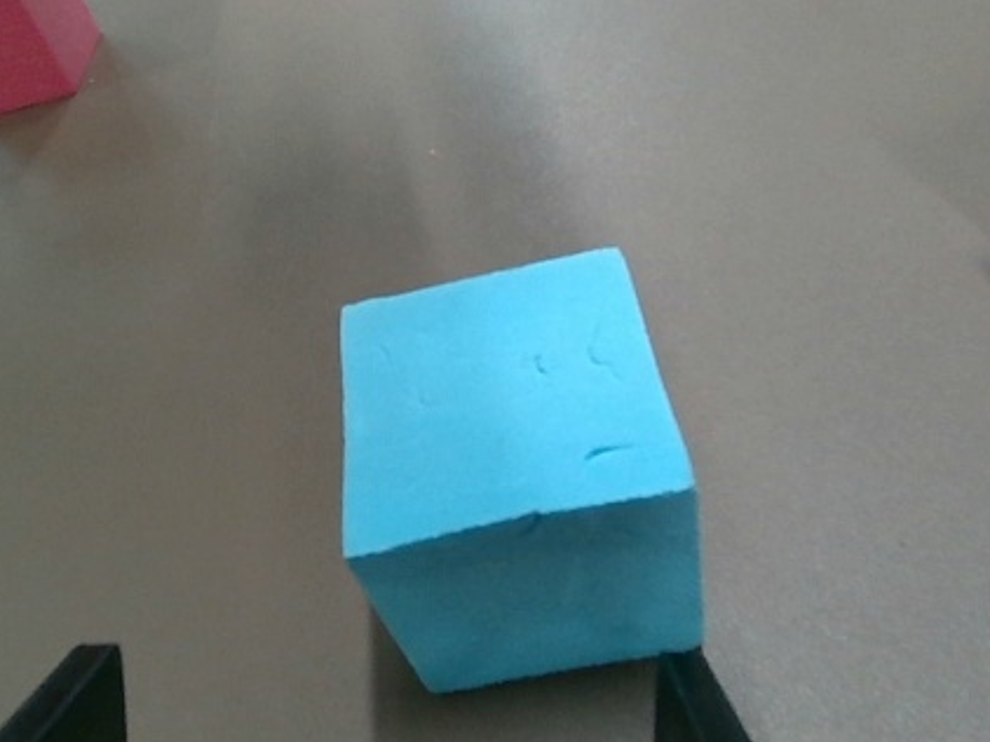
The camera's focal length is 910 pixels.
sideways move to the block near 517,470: Right: 0.021 m.
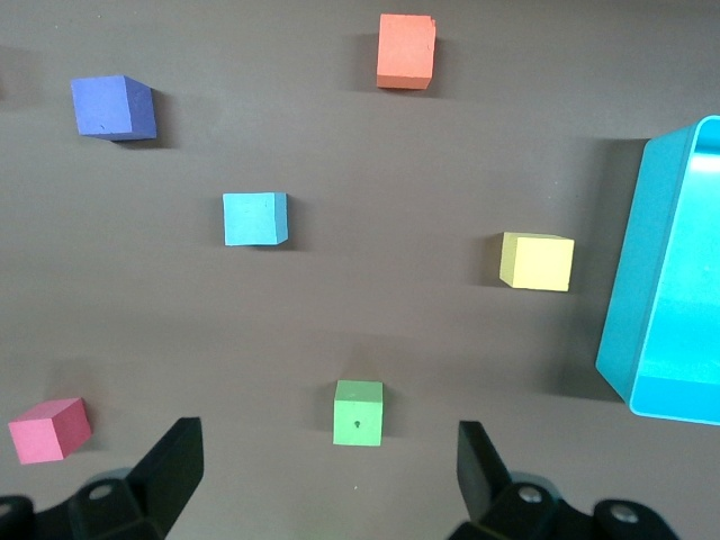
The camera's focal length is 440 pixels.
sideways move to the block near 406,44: Right: 0.061 m.
